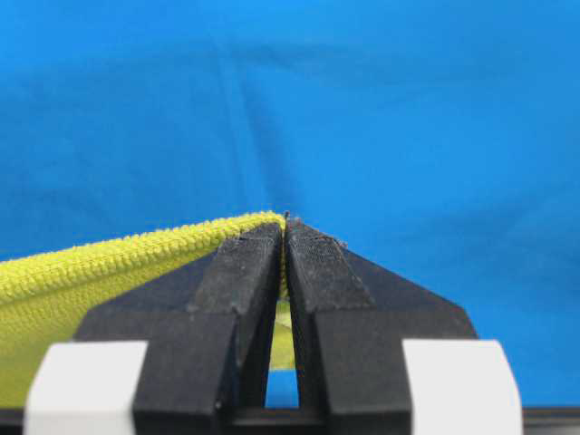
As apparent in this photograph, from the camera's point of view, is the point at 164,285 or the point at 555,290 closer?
the point at 164,285

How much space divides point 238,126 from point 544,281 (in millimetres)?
198

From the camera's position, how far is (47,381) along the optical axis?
0.067 m

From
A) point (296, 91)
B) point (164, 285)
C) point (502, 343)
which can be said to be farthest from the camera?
point (296, 91)

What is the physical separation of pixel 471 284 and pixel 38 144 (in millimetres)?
276

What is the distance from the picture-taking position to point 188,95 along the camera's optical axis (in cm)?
37.6

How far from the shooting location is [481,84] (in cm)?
36.3

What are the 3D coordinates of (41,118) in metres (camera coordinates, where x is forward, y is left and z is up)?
(0.378, 0.157, 0.063)

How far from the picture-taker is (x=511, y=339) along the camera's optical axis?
29.1cm

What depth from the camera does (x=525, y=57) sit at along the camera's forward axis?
0.370 m

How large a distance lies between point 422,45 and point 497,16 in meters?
0.057

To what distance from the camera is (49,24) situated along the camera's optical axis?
1.365 ft

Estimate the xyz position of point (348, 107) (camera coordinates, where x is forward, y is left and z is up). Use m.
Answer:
(0.362, -0.043, 0.067)

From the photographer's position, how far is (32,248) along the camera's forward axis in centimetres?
33.5

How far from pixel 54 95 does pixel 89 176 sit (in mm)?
73

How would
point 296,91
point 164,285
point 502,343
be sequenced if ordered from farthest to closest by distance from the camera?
1. point 296,91
2. point 502,343
3. point 164,285

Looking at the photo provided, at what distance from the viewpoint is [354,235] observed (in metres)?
0.323

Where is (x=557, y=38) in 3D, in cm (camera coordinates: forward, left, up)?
(37.5, -18.2, 11.5)

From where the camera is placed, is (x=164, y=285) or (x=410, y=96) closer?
(x=164, y=285)

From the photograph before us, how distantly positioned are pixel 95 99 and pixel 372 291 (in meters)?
0.333

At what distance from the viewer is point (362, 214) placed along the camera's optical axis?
0.329m

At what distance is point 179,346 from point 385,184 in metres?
0.276
